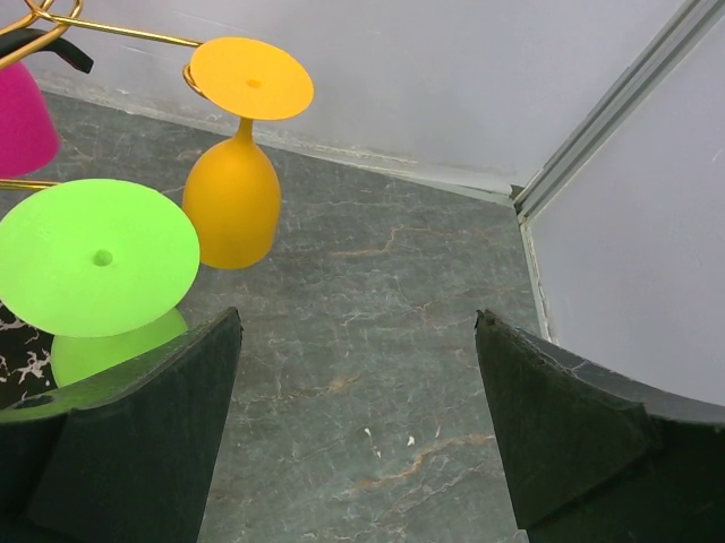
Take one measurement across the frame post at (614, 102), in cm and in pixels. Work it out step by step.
Real size ≈ 3.8 cm
Endpoints: (606, 94), (628, 114)
Apparent size = sqrt((628 - 606)^2 + (114 - 94)^2) = 30 px
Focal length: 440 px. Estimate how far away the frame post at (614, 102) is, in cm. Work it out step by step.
Distance from the camera = focal length * real size / apparent size = 440 * 3.8 / 30 = 55.7 cm
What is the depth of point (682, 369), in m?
0.439
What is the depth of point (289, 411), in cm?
44.2
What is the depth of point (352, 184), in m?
0.635
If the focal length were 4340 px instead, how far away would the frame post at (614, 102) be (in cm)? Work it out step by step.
Distance from the camera = focal length * real size / apparent size = 4340 * 3.8 / 30 = 549.7 cm
